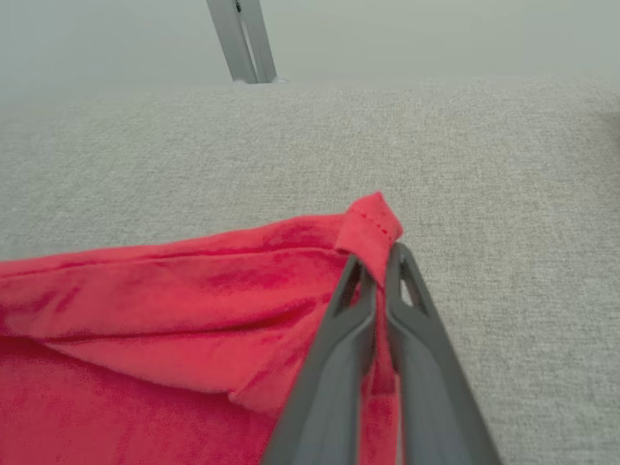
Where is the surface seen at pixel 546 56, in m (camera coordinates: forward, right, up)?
(0.558, 0.357, 0.268)

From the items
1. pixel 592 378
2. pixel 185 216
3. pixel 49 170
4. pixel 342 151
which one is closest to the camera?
pixel 592 378

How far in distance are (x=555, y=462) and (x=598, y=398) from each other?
2.6cm

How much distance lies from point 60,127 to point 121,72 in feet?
1.455

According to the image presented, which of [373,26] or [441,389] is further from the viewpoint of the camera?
[373,26]

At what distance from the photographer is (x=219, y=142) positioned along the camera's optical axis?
10.46 inches

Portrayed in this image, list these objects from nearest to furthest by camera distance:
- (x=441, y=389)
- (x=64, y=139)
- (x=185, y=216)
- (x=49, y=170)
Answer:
1. (x=441, y=389)
2. (x=185, y=216)
3. (x=49, y=170)
4. (x=64, y=139)

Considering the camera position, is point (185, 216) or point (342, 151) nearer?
point (185, 216)

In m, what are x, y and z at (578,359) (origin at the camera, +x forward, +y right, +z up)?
(0.126, 0.091, -0.044)

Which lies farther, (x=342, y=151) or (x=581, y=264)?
(x=342, y=151)

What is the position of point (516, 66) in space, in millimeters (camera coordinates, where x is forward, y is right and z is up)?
(576, 317, 256)

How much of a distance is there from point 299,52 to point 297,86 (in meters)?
0.337

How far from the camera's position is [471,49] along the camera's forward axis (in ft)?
1.879

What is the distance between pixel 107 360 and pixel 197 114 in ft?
0.670

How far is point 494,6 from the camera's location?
52.7cm

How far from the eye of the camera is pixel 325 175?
0.220 metres

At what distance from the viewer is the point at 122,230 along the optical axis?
212 mm

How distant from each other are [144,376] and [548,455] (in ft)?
0.429

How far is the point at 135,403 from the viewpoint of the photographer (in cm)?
14.3

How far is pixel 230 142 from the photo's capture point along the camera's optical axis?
0.264 m

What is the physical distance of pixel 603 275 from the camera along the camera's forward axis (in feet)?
0.480

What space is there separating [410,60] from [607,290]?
54.7 centimetres

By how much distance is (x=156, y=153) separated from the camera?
0.871 ft
